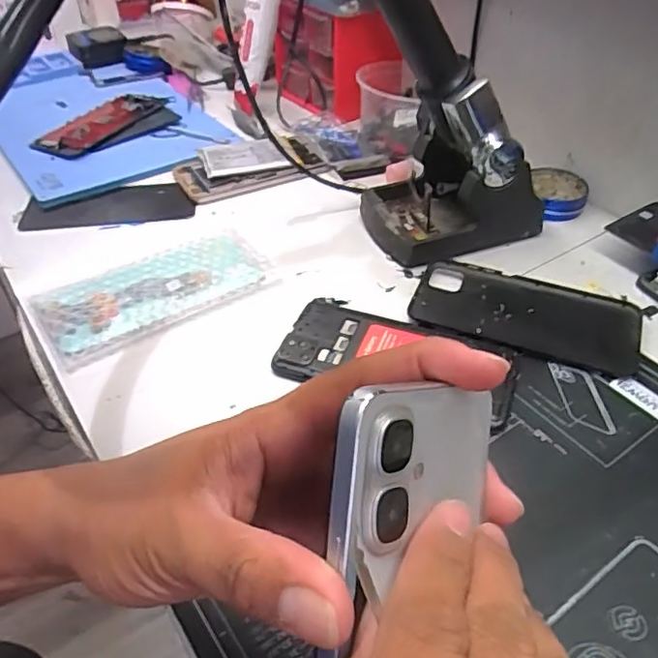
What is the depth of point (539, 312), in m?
0.438
